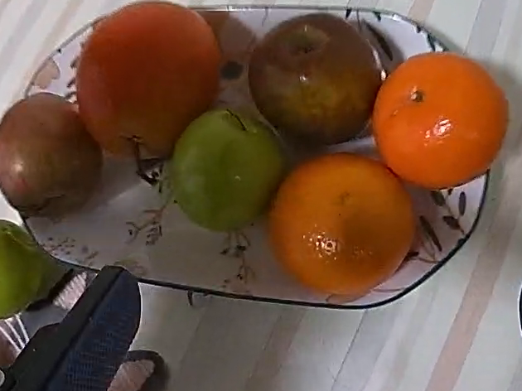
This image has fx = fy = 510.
1. Judging by the image, how wide do you think the orange located at x=342, y=218 is? Reply in plain English.
About 61 mm.
2. Can you tell how far the patterned oval plate located at x=131, y=225 is from the camera? Reply in plain English.
About 267 mm.
3. What's the camera depth reading for the orange located at x=342, y=218? Reply in plain English.
Roughly 205 mm.
4. Tell me the width of the green apple located at x=228, y=165 in the real world. Reply in plain English.
I'd estimate 49 mm.
